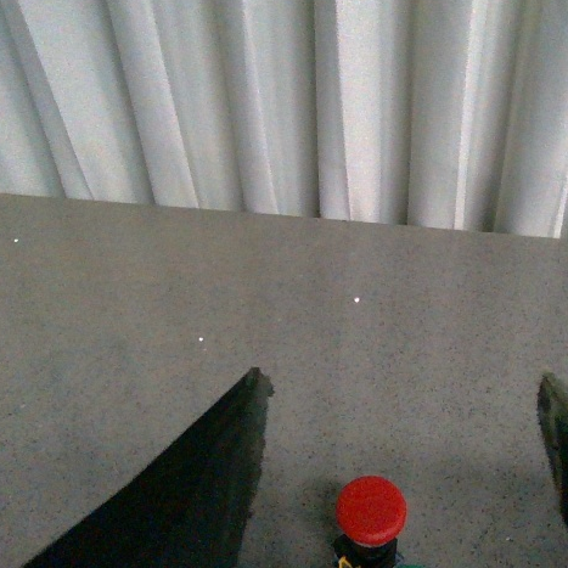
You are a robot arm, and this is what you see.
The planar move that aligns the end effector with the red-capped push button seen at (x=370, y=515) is 0 centimeters to the left and 16 centimeters down.
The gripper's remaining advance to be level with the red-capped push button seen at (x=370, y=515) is 8 centimeters.
